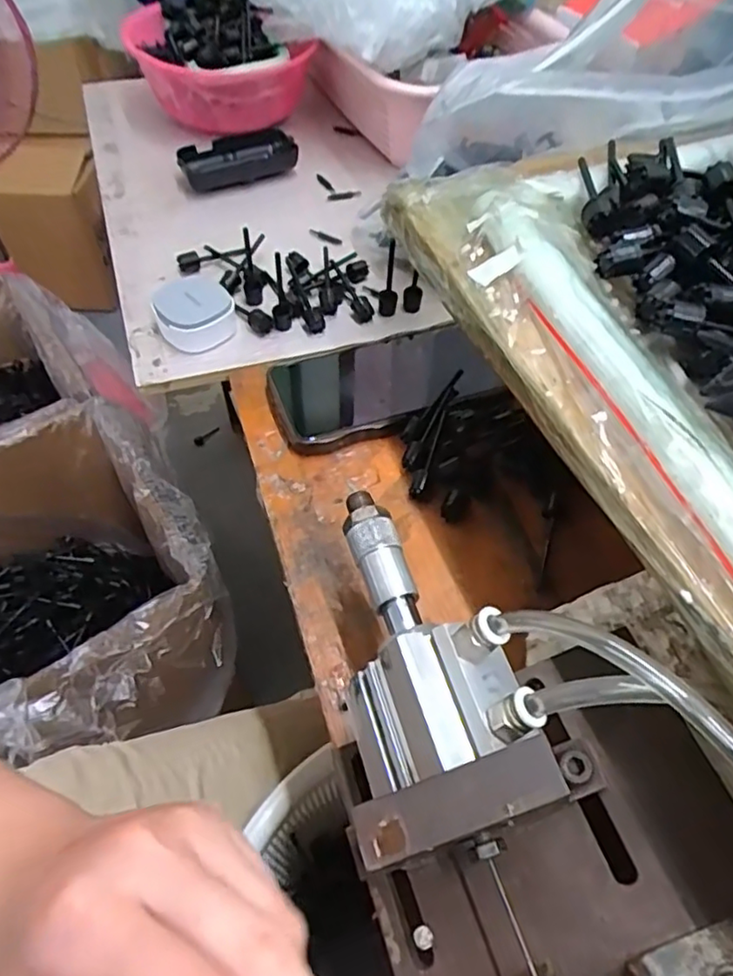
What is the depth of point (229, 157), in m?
0.591
